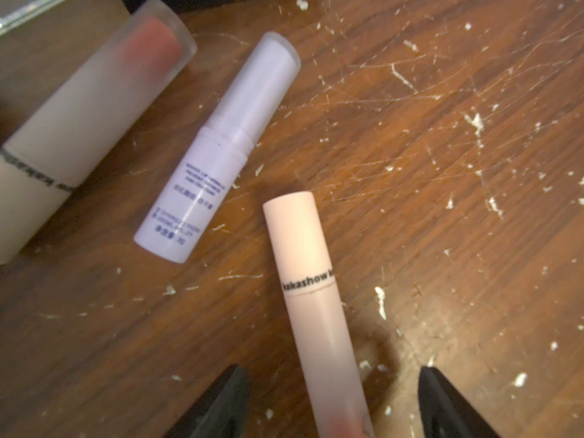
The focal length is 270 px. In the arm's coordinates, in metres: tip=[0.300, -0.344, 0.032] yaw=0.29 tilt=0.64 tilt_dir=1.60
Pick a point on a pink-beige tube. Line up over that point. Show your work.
Pink-beige tube: pixel (303, 263)
Where the gripper would land: (329, 372)
Gap right in the image: about -0.010 m
Gap up in the image: about 0.035 m
Image right, in the arm's axes = (cos(yaw), sin(yaw)) = (cos(0.29), sin(0.29)) = (0.958, 0.286)
Image up, in the arm's axes = (-sin(yaw), cos(yaw)) = (-0.286, 0.958)
Move = gap right * image right + gap up * image up = -0.010 * (0.958, 0.286) + 0.035 * (-0.286, 0.958) = (-0.020, 0.031) m
Goal = tip + move = (0.300, -0.344) + (-0.020, 0.031) = (0.280, -0.313) m
Length of the move = sqrt((-0.020)^2 + 0.031^2) = 0.037 m
Lined up already (within 0.02 m)? 0.037 >= 0.02, so no
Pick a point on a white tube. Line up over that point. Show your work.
White tube: pixel (189, 200)
Where the gripper would land: (329, 372)
Gap right in the image: about -0.047 m
Gap up in the image: about 0.055 m
Image right, in the arm's axes = (cos(yaw), sin(yaw)) = (cos(0.29), sin(0.29)) = (0.958, 0.286)
Image up, in the arm's axes = (-sin(yaw), cos(yaw)) = (-0.286, 0.958)
Move = gap right * image right + gap up * image up = -0.047 * (0.958, 0.286) + 0.055 * (-0.286, 0.958) = (-0.061, 0.039) m
Goal = tip + move = (0.300, -0.344) + (-0.061, 0.039) = (0.239, -0.305) m
Length of the move = sqrt((-0.061)^2 + 0.039^2) = 0.072 m
Lined up already (within 0.02 m)? 0.072 >= 0.02, so no
